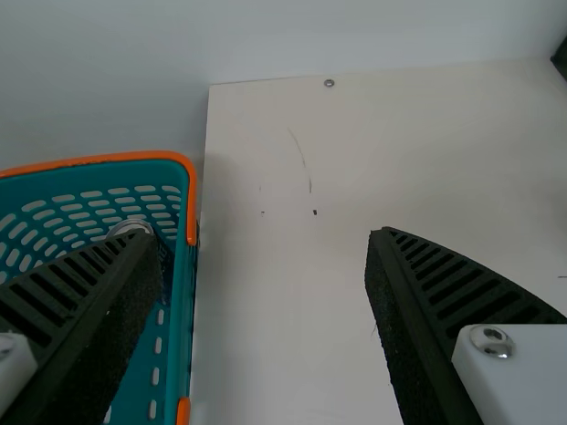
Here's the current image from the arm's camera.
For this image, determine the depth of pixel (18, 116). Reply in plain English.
The estimated depth of pixel (18, 116) from the camera is 0.524 m.

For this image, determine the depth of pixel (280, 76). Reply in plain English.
The estimated depth of pixel (280, 76) from the camera is 0.497 m.

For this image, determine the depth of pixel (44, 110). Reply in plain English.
The estimated depth of pixel (44, 110) from the camera is 0.521 m.

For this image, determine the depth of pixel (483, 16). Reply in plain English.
The estimated depth of pixel (483, 16) from the camera is 0.437 m.

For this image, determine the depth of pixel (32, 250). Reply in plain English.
The estimated depth of pixel (32, 250) from the camera is 0.449 m.

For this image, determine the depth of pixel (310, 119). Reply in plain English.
The estimated depth of pixel (310, 119) from the camera is 0.461 m.

